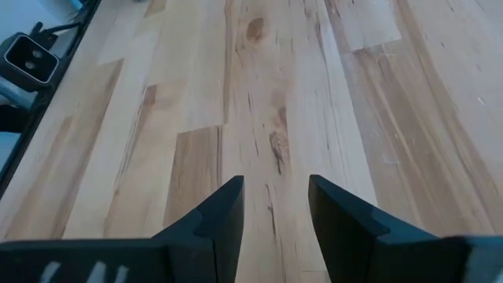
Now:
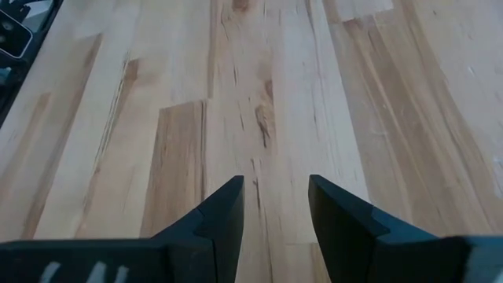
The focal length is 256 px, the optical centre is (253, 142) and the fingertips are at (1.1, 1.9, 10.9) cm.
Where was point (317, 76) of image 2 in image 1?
[329, 104]
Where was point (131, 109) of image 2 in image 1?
[149, 133]
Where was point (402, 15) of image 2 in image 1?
[410, 45]
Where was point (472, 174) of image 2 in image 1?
[487, 204]
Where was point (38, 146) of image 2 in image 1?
[61, 169]
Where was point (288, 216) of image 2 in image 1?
[303, 243]
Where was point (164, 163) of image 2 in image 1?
[181, 188]
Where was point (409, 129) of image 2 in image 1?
[422, 159]
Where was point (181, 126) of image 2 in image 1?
[197, 150]
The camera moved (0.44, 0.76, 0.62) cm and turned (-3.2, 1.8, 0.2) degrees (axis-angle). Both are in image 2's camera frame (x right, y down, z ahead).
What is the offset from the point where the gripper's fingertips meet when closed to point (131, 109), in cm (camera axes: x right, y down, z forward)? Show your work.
In image 1: (149, 133)
Lens distortion: small
With the camera's turn undone = (149, 133) rotated by (3.2, -1.8, -0.2) degrees = (139, 119)
Parallax in y = 119 - 109 = 10 px
Pixels from centre = 119 - 142 = -23 px
Depth = (focal length * move down - pixels from centre * move ahead) / parallax = (256 * 0.76 - (-23) * 0.62) / 10 = (194.56 - (-14.26)) / 10 = 208.82 / 10 = 20.9 cm
Right of the camera = (x - centre x) * depth / focal length = (131 - 253) * 20.9 / 256 = -10.0 cm
Down from the camera = (y - centre y) * depth / focal length = (109 - 142) * 20.9 / 256 = -2.7 cm
From the fingertips = (right, down, depth) - fingertips = (-10.0, -2.7, 20.9) - (1.1, 1.9, 10.9) = (-11.1, -4.6, 10.0) cm
Between the fingers? no
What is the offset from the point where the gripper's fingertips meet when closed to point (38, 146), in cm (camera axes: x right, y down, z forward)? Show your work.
In image 1: (61, 169)
Lens distortion: small
With the camera's turn undone = (61, 169) rotated by (3.2, -1.8, -0.2) degrees = (49, 156)
Parallax in x = 49 - 38 = 11 px
Pixels from centre = 49 - 253 = -204 px
Depth = (focal length * move right - pixels from centre * move ahead) / parallax = (256 * 0.44 - (-204) * 0.62) / 11 = (112.64 - (-126.48)) / 11 = 239.12 / 11 = 21.7 cm
Right of the camera: about -18.5 cm
Down from the camera: about 0.4 cm
From the fingertips = (right, down, depth) - fingertips = (-18.5, 0.4, 21.7) - (1.1, 1.9, 10.9) = (-19.6, -1.5, 10.8) cm
Between the fingers? no
